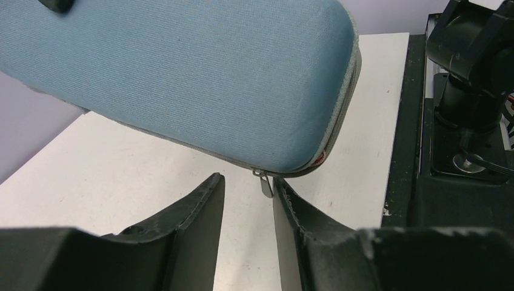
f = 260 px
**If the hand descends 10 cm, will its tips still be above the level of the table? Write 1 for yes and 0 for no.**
1

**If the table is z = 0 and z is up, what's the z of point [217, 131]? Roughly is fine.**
roughly 23 cm

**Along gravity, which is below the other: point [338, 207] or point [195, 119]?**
point [338, 207]

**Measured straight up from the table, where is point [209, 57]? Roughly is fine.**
roughly 25 cm

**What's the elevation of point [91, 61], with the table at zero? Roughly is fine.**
roughly 25 cm

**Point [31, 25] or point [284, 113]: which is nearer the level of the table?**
point [284, 113]

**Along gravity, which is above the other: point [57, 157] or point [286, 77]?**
point [286, 77]

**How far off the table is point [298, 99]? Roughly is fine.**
roughly 23 cm

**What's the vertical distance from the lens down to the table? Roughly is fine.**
roughly 29 cm

